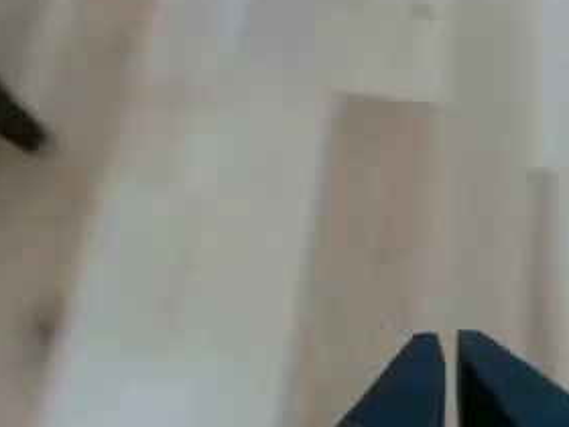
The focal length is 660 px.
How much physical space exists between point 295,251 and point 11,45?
0.524 ft

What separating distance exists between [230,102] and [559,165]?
0.148 m

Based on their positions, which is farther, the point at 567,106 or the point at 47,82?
the point at 47,82

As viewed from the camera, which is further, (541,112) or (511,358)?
(541,112)

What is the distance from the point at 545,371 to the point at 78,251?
0.641 feet

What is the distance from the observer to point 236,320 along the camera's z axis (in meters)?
0.267

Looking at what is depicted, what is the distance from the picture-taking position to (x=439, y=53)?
0.982 ft

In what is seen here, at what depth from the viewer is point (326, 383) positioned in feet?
0.837

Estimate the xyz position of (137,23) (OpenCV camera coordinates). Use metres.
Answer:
(-0.065, -0.086, 0.317)

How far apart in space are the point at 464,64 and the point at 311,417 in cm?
17.0

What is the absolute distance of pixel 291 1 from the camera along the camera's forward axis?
31.5 centimetres

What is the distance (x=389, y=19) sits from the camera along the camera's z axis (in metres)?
0.308

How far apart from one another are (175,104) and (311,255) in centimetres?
9.1

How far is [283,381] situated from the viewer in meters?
0.257

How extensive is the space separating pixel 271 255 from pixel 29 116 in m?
0.107

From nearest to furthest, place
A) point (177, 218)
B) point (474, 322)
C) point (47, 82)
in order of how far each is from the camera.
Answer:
point (474, 322)
point (177, 218)
point (47, 82)

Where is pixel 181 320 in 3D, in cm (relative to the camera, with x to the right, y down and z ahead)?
(-4.0, 4.3, 26.9)

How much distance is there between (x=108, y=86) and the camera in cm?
30.7

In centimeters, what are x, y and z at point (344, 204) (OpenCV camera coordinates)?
(2.6, -0.4, 27.9)

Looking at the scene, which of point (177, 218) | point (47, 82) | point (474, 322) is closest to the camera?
point (474, 322)

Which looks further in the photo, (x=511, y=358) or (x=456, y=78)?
(x=456, y=78)

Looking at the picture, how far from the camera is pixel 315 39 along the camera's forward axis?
0.307m

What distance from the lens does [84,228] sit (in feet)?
0.938
